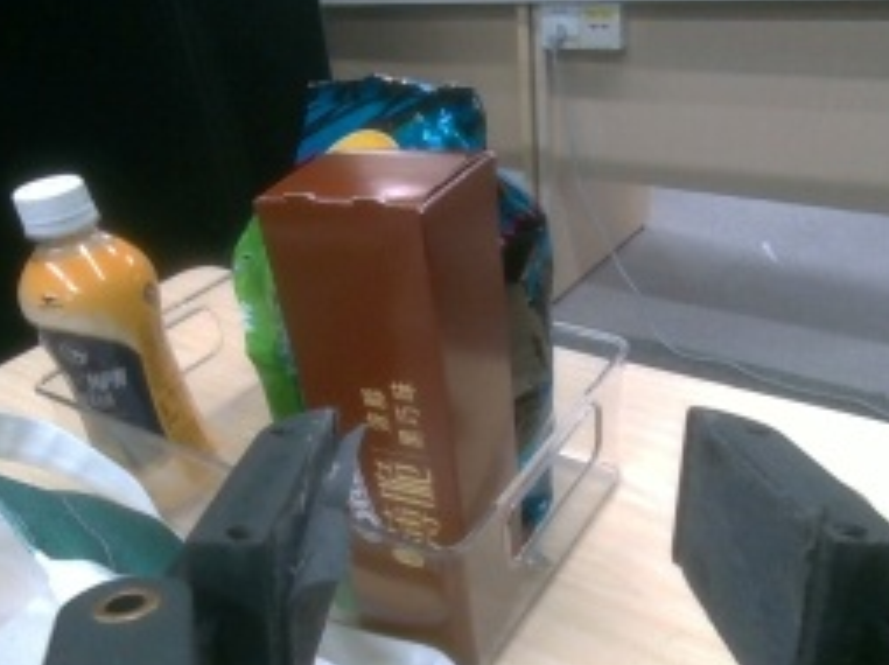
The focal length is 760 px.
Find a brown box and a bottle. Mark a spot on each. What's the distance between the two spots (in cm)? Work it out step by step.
Brown box: at (379, 218), depth ≈ 19.7 cm
Bottle: at (85, 288), depth ≈ 32.3 cm
Difference across the image ≈ 13.6 cm
Depth difference = 32.3 - 19.7 = 12.6 cm
Straight-line distance = √(difference across the image² + depth difference²) = √(13.6² + 12.6²) = 18.5 cm
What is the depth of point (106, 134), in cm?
134.8
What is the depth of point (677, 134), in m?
1.470
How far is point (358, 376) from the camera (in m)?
0.231
